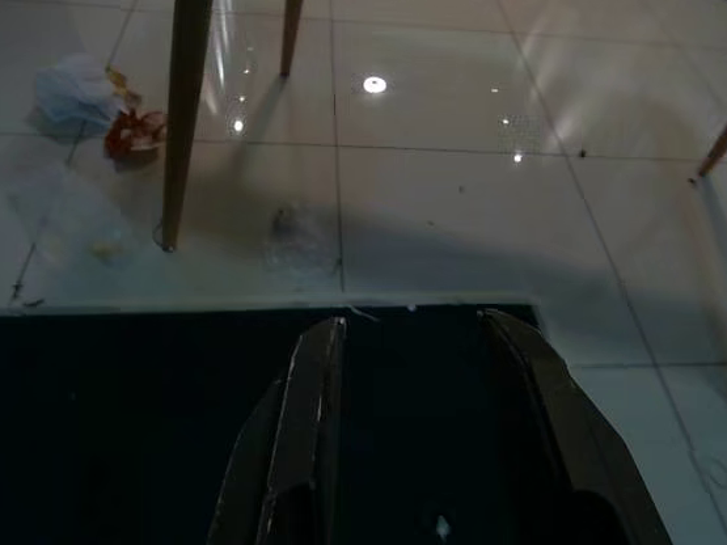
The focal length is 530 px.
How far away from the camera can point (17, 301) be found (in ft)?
2.81

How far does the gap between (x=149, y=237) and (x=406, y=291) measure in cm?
46.2

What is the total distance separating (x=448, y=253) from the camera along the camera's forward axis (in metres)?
1.02

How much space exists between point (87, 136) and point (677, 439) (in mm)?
1205

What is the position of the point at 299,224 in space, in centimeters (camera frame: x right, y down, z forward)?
(-12.0, -8.9, 101.6)

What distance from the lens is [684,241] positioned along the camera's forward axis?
111.6 cm

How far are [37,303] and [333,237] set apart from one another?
19.45 inches

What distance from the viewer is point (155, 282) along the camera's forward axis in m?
0.91

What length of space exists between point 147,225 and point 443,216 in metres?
0.56

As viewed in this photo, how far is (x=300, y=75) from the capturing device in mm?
1287

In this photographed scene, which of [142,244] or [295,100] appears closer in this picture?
[142,244]

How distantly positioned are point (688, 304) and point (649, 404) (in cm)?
25.1

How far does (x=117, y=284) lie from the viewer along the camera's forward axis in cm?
89.5

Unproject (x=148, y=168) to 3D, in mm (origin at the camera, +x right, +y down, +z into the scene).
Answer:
(-417, -202, 1051)

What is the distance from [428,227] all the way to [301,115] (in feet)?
1.31

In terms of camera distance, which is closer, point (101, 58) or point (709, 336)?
point (709, 336)

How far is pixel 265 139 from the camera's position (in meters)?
1.14

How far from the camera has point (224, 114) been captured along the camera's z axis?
1.17 m

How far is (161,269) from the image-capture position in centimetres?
92.2

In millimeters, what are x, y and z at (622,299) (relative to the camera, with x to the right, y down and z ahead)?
(488, 51, 1007)
